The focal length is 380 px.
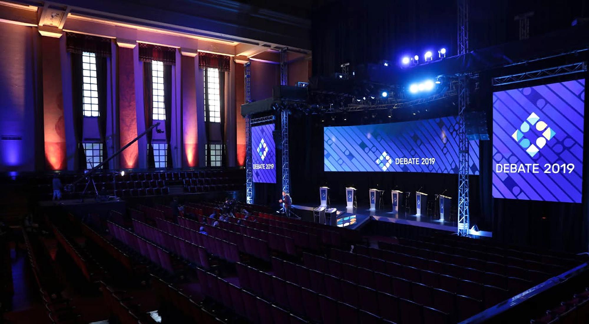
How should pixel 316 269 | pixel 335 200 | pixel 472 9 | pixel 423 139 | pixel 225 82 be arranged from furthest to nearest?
pixel 225 82, pixel 335 200, pixel 423 139, pixel 472 9, pixel 316 269

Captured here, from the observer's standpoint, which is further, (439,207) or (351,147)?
(351,147)

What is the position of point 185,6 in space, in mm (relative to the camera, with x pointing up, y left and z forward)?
(6347, 4454, 15633)

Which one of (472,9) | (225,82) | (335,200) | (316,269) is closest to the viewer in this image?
(316,269)

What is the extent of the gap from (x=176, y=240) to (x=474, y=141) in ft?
30.2

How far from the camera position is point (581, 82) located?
740 cm

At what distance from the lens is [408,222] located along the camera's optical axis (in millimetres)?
11180

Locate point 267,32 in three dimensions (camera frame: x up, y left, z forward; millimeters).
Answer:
(5819, 1225, 17172)

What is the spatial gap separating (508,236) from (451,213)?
12.4ft

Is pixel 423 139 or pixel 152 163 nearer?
pixel 423 139

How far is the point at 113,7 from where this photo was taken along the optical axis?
1427 cm

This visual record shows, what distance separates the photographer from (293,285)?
4.45 m

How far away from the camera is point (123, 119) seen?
17.1 meters

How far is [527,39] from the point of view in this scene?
740 cm

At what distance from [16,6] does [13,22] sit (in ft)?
1.99

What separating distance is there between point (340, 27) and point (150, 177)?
10291 mm

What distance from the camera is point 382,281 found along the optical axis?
4852mm

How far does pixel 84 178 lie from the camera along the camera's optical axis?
14320 mm

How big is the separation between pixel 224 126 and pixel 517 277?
16568mm

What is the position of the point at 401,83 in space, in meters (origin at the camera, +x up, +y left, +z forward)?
(2.11, -2.89, 10.31)

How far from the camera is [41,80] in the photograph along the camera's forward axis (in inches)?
606

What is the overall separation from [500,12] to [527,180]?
4880 millimetres
